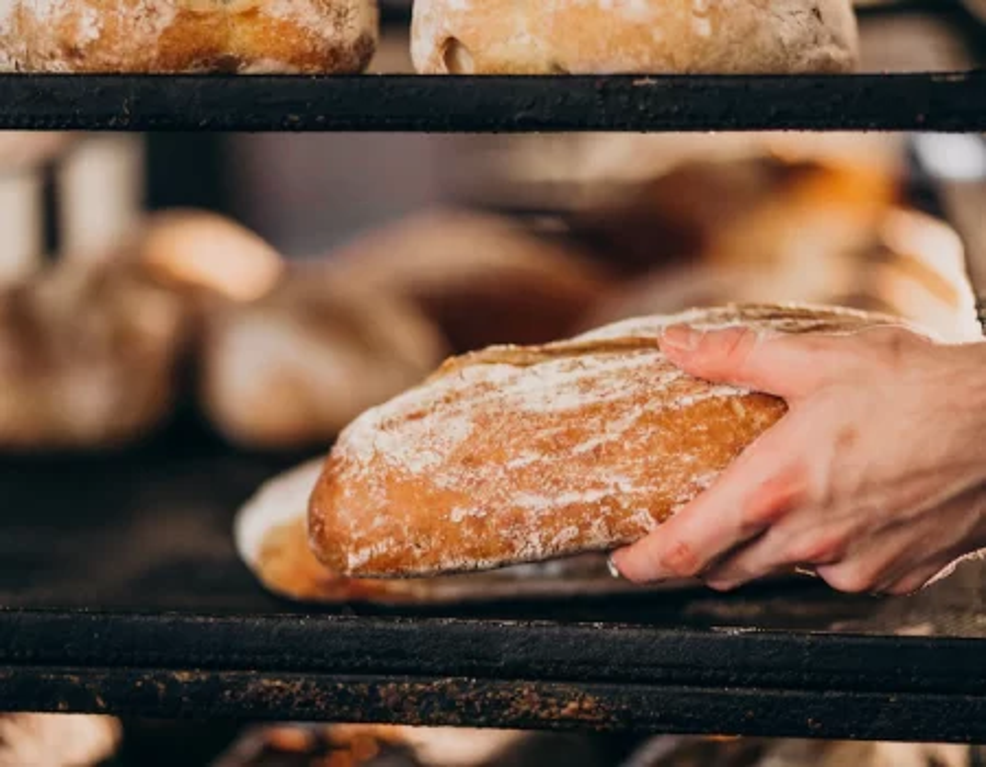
From where this photo was taken, how far away is the crusty bread loaf at (x=542, y=452)?
[A] 80 cm
[B] 48 cm
[C] 221 cm
[D] 133 cm
A

